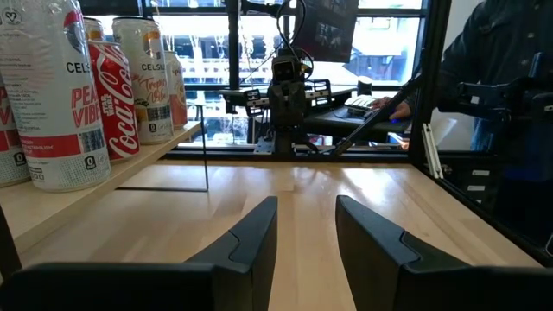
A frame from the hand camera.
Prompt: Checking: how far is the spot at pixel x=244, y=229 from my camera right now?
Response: Roughly 7.5 cm.

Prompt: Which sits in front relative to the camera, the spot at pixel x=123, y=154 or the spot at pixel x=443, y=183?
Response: The spot at pixel x=123, y=154.

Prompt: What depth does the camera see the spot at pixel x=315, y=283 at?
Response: Roughly 33.3 cm.

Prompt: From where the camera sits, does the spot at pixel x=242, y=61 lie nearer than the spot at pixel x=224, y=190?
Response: No.

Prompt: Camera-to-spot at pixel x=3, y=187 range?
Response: Roughly 23.4 cm.

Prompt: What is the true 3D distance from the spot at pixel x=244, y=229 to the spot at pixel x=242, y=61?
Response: Roughly 124.6 cm.

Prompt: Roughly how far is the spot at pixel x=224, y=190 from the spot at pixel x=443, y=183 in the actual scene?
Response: Roughly 48.8 cm.

